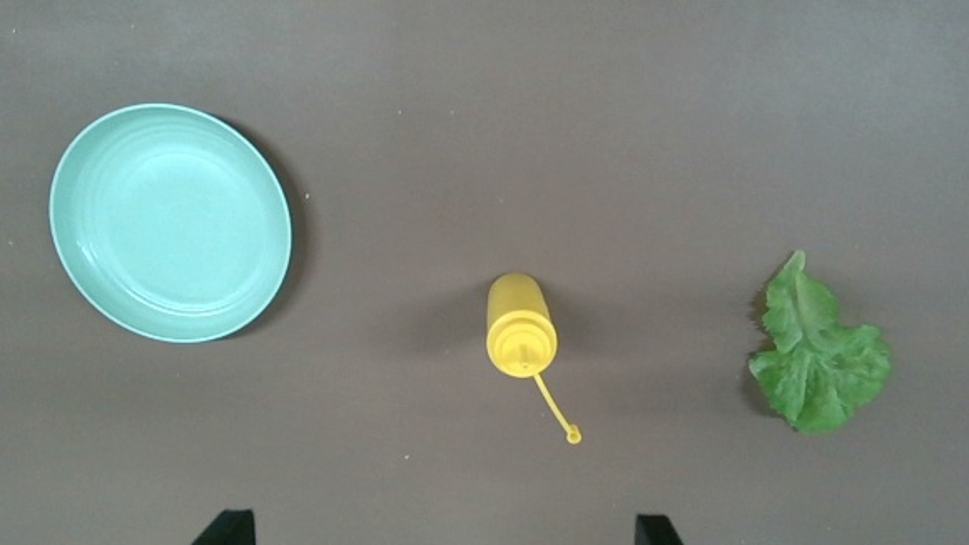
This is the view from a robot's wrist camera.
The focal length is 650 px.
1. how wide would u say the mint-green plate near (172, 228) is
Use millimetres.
Roughly 198 millimetres
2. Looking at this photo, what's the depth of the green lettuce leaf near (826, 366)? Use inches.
Roughly 22.6 inches
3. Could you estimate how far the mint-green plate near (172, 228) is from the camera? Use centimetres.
Roughly 55.1 centimetres
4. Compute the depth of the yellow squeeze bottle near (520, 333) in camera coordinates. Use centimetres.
Roughly 42.6 centimetres
